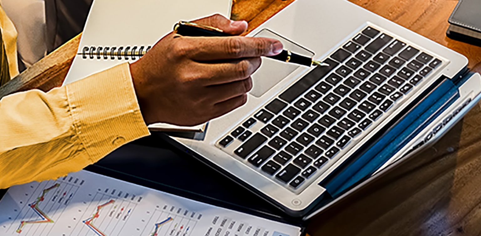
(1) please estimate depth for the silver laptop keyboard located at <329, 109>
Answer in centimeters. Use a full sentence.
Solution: Measured from the camera, the silver laptop keyboard located at <329, 109> is 98.0 centimeters away.
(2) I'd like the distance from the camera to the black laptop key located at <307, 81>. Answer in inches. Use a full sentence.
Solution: Looking through the camera, the black laptop key located at <307, 81> is about 40.1 inches away.
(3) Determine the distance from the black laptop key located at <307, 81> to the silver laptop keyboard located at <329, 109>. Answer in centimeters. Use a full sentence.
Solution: From the black laptop key located at <307, 81> to the silver laptop keyboard located at <329, 109> it is 5.8 centimeters.
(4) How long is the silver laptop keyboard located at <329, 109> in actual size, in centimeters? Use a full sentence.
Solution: The longest side of the silver laptop keyboard located at <329, 109> is approximately 25.9 centimeters.
